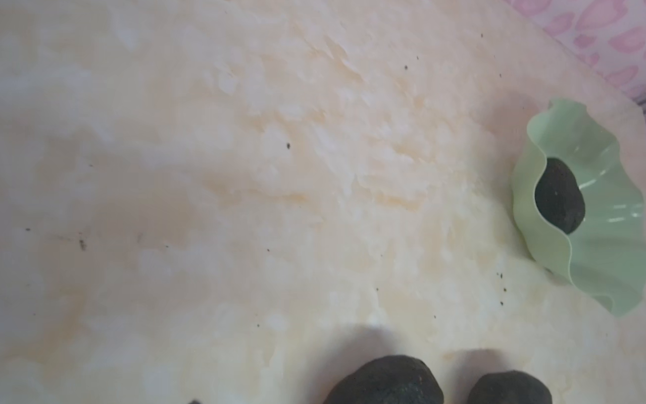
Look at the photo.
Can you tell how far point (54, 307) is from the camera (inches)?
I'd estimate 7.0 inches.
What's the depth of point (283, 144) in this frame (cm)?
Approximately 26.4 centimetres.
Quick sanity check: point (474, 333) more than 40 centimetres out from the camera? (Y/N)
N
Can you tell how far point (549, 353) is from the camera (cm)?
Roughly 33.2 centimetres from the viewpoint.
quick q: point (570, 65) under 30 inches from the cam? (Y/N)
Y
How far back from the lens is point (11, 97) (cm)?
It's roughly 19.9 centimetres from the lens.
